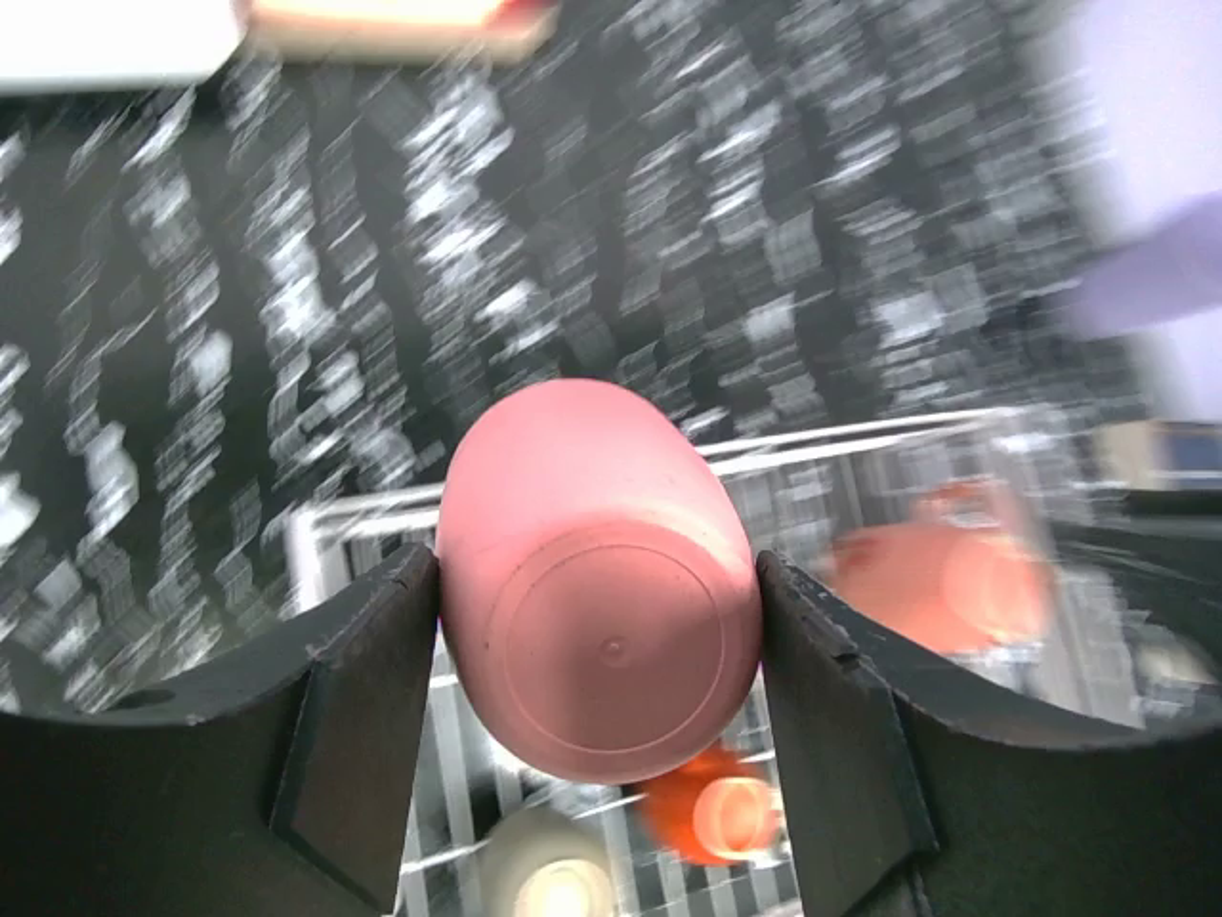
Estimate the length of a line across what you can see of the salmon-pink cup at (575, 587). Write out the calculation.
True size ≈ 5.4 cm
Edge pixels: (446, 635), (742, 526)
Size in pixels = √((742 − 446)² + (635 − 526)²) = 315 px
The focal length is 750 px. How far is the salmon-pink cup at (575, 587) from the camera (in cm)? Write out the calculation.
Distance = focal length × true size / size in pixels = 750 × 5.4 / 315 = 12.9 cm
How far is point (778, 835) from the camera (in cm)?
45.6
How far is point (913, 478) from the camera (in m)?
0.551
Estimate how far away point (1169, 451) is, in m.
0.605
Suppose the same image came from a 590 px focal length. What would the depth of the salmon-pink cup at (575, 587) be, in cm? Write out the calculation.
Distance = focal length × true size / size in pixels = 590 × 5.4 / 315 = 10.1 cm
